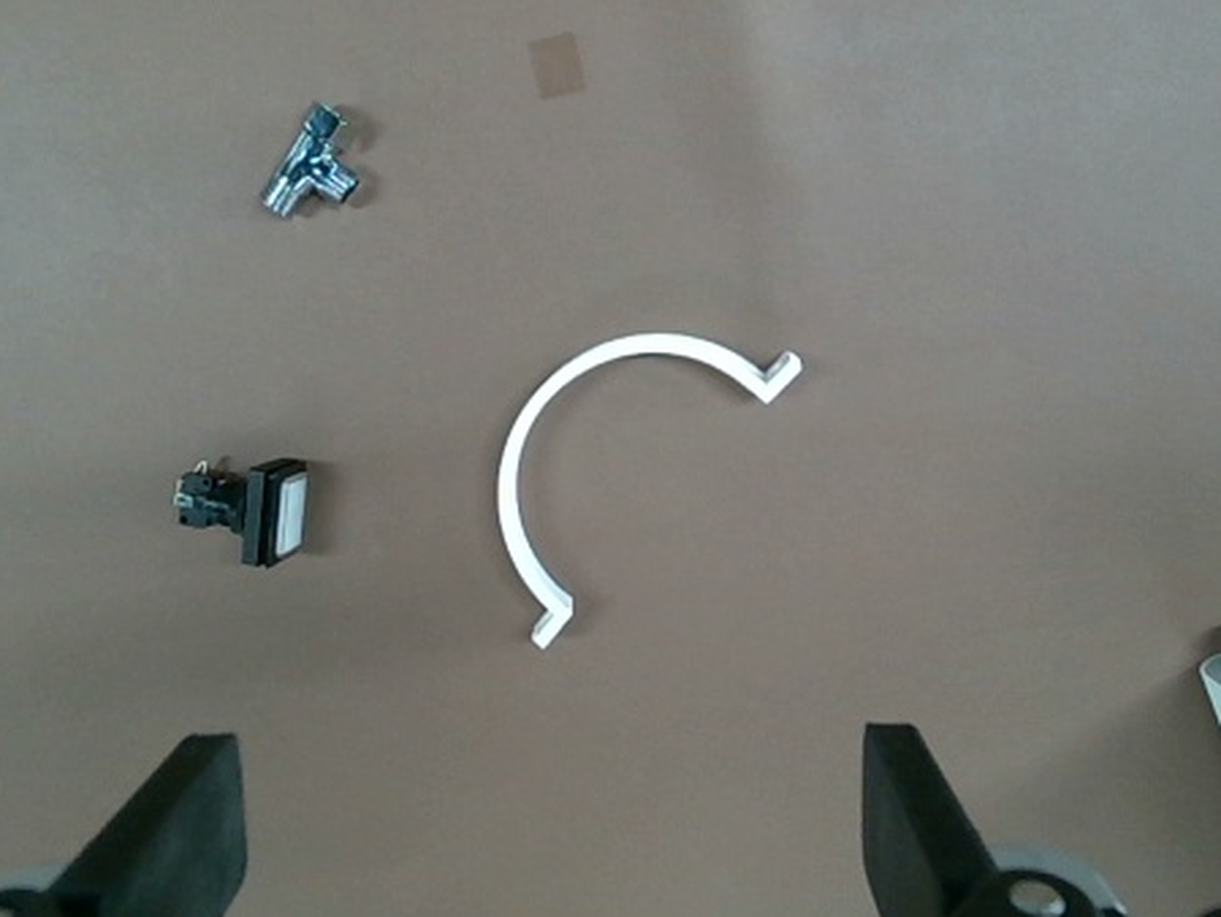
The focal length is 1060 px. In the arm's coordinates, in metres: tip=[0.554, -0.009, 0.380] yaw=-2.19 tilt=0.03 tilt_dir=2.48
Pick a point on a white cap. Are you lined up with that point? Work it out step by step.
White cap: pixel (259, 505)
Spot straight below the gripper: (606, 385)
Error right in the image ≈ -0.173 m
Error up in the image ≈ -0.053 m
Image right, in the arm's axes = (cos(yaw), sin(yaw)) = (cos(-2.19), sin(-2.19)) = (-0.580, -0.814)
Image up, in the arm's axes = (-sin(yaw), cos(yaw)) = (0.814, -0.580)
Move = error right × image right + error up × image up = -0.173 × (-0.580, -0.814) + (-0.053) × (0.814, -0.580) = (0.057, 0.172) m
New position = tip + move = (0.554, -0.009) + (0.057, 0.172) = (0.611, 0.163) m
Distance to move = √(0.057² + 0.172²) = 0.181 m
Lined up (within 0.02 m)? 0.181 ≥ 0.02, so no
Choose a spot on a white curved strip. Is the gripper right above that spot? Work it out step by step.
White curved strip: pixel (527, 427)
Spot straight below the gripper: (606, 385)
Error right in the image ≈ -0.040 m
Error up in the image ≈ -0.020 m
Image right, in the arm's axes = (cos(yaw), sin(yaw)) = (cos(-2.19), sin(-2.19)) = (-0.580, -0.814)
Image up, in the arm's axes = (-sin(yaw), cos(yaw)) = (0.814, -0.580)
Move = error right × image right + error up × image up = -0.040 × (-0.580, -0.814) + (-0.020) × (0.814, -0.580) = (0.007, 0.044) m
New position = tip + move = (0.554, -0.009) + (0.007, 0.044) = (0.561, 0.035) m
Distance to move = √(0.007² + 0.044²) = 0.045 m
Lined up (within 0.02 m)? 0.045 ≥ 0.02, so no
